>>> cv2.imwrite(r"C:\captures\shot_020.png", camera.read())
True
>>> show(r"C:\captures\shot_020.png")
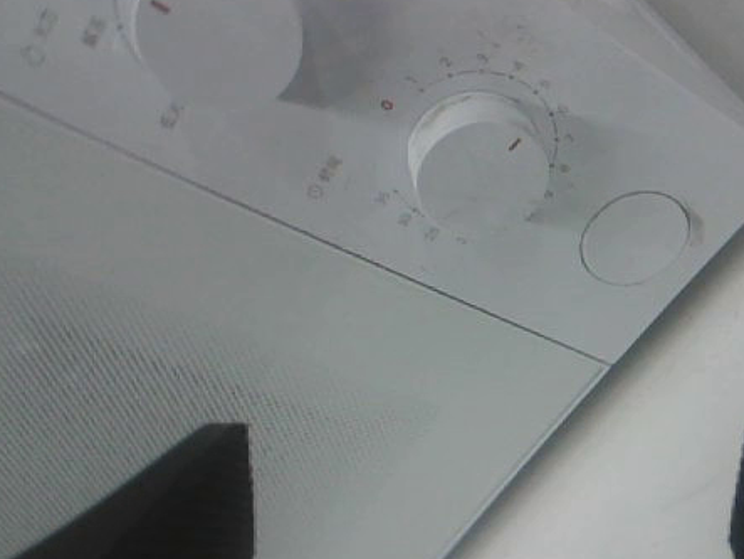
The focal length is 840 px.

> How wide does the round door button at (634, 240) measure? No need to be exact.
3 cm.
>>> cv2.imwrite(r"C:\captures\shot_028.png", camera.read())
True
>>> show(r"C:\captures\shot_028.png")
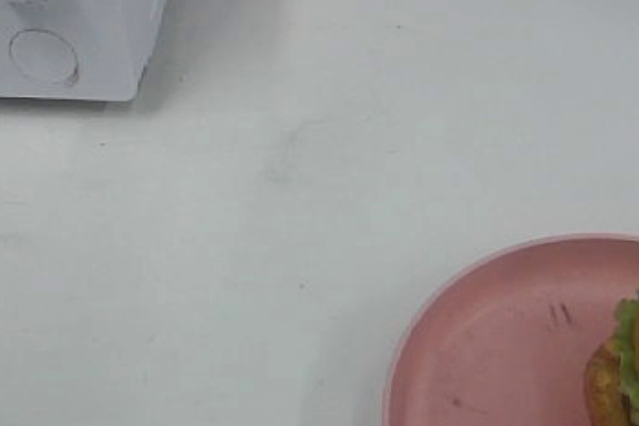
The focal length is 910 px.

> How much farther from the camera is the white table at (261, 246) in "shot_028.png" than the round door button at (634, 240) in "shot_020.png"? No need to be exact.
21 cm.
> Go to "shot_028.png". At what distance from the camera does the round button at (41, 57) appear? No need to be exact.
49 cm.
